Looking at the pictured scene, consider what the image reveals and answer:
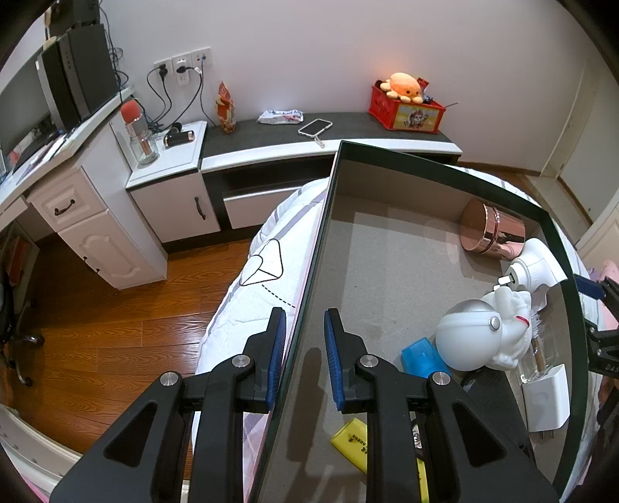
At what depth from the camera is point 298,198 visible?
0.237m

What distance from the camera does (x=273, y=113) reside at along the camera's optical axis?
0.934 metres

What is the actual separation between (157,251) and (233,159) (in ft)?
1.738

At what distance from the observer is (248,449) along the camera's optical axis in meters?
0.102

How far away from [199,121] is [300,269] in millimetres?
1050

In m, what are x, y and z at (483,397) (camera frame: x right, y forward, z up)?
(0.121, 0.104, -0.097)

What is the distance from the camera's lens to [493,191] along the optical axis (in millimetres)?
157

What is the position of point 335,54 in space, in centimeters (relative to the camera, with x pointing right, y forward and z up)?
(13.9, 76.9, 87.8)

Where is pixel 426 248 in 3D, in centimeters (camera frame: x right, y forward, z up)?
(10.3, 18.1, 0.5)

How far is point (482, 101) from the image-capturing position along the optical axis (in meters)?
1.005

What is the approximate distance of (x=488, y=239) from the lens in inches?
5.97

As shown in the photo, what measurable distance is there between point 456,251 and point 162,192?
0.890m

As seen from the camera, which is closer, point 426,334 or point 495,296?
point 495,296

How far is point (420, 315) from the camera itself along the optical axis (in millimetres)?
150

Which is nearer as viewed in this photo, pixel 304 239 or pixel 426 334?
pixel 426 334

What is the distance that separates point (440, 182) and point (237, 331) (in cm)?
19.6

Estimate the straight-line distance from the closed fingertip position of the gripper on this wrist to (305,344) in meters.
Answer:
0.022

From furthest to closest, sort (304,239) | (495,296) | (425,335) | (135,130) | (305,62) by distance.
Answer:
(305,62) → (135,130) → (304,239) → (425,335) → (495,296)

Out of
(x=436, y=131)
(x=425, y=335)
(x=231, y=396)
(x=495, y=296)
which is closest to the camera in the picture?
(x=231, y=396)

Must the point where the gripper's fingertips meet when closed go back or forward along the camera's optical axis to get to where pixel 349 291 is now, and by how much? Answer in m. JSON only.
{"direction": "forward", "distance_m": 0.030}

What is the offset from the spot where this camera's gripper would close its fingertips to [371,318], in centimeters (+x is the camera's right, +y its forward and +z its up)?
(4.5, 1.9, -0.7)

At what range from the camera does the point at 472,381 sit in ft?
0.370

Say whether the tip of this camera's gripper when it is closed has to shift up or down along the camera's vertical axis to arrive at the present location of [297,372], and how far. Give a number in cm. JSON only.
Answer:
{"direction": "down", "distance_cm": 3.5}

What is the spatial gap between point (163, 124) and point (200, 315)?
0.865 m

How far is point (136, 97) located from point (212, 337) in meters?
1.120

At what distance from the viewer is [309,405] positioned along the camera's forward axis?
0.118 m
